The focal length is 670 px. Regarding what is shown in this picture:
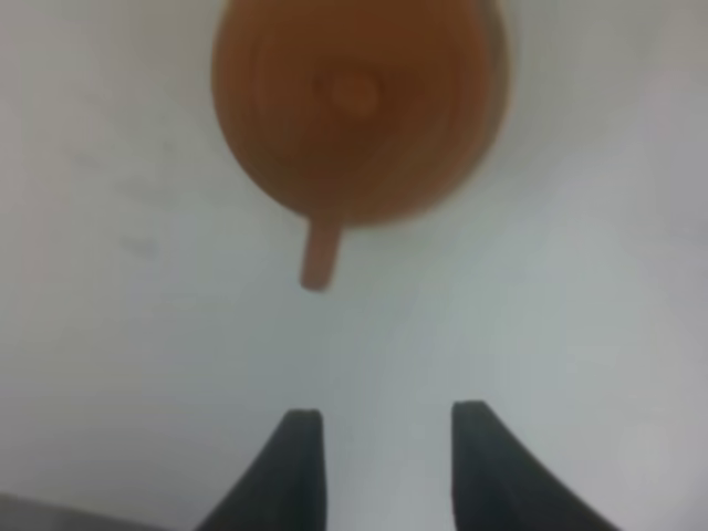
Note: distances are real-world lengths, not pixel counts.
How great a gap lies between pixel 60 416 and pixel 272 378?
0.10 meters

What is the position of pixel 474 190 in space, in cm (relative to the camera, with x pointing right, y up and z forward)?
(4.6, 3.0, 26.4)

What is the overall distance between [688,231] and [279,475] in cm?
22.7

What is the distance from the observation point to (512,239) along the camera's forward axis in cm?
26.9

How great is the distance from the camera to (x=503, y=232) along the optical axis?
268mm

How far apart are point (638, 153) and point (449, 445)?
0.14 meters

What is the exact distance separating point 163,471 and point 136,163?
13.8cm

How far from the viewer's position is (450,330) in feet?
0.92

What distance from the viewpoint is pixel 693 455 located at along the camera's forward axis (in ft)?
0.96

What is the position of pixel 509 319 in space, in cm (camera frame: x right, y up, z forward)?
(6.3, -2.2, 27.8)

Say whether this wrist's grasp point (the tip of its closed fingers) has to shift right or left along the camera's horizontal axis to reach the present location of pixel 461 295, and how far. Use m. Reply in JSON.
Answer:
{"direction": "right", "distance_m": 0.041}

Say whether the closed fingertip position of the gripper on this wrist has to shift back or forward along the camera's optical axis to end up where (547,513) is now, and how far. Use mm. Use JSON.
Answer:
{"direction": "back", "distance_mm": 39}

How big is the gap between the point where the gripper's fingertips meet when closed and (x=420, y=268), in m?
0.16

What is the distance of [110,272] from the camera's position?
10.96 inches

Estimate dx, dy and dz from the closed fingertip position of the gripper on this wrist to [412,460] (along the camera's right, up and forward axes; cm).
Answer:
(2.2, -5.6, 17.8)

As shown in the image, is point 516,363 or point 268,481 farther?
point 516,363

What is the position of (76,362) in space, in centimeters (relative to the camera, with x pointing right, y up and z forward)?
(-11.9, -4.1, 29.0)

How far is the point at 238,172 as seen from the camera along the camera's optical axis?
0.869ft

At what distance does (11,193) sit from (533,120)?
0.21m

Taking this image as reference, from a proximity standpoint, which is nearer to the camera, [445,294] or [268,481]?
[268,481]

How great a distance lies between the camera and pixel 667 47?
0.811 ft

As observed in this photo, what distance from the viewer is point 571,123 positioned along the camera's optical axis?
0.26 m

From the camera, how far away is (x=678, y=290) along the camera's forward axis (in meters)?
0.27

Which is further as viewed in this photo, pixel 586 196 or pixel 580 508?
pixel 586 196

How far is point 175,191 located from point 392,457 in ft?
0.48
